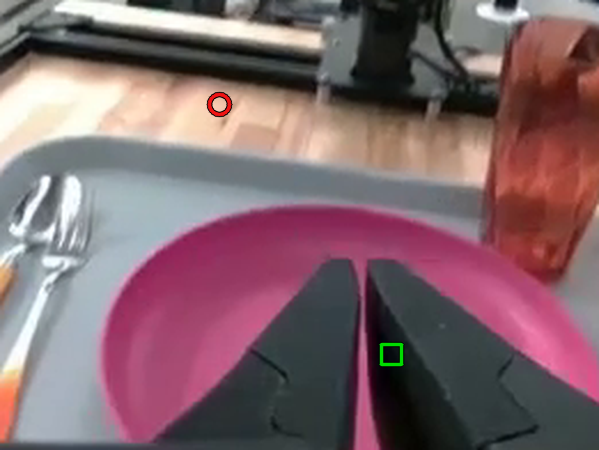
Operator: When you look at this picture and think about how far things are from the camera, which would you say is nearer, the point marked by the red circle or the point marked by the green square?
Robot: the point marked by the green square
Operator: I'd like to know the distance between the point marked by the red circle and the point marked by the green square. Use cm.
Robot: about 62.3 cm
